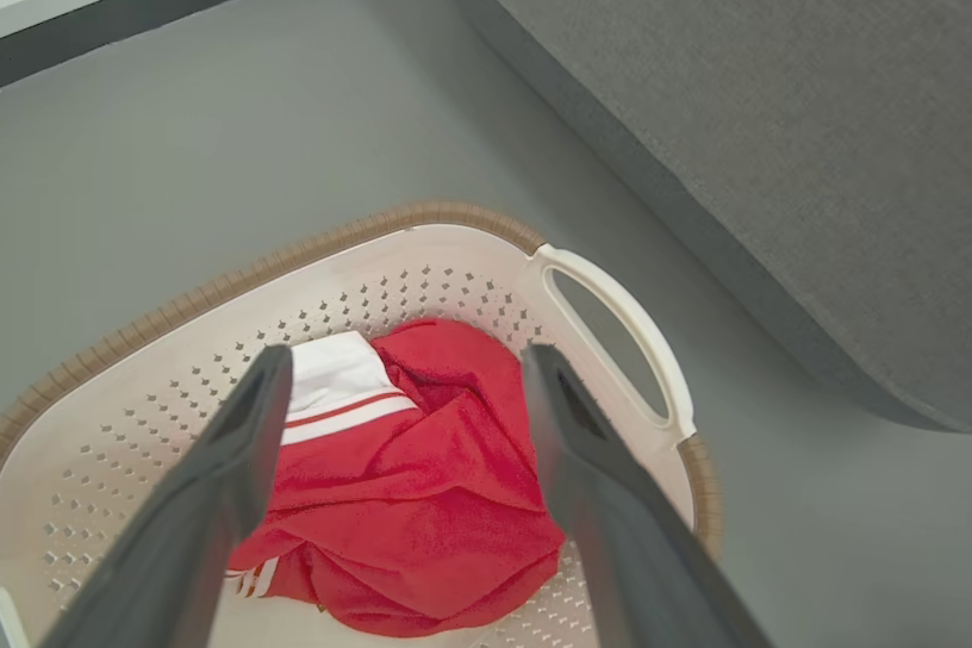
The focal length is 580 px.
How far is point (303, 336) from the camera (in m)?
0.332
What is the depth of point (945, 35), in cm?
22.6
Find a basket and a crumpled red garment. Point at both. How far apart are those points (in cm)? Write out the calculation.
Basket: at (117, 348), depth ≈ 25.6 cm
Crumpled red garment: at (405, 497), depth ≈ 33.0 cm
Difference across the image ≈ 15.5 cm
Depth difference = 33.0 - 25.6 = 7.4 cm
Straight-line distance = sqrt(difference across the image^2 + depth difference^2) = sqrt(15.5^2 + 7.4^2) = 17.2 cm
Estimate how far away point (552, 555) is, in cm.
33.5
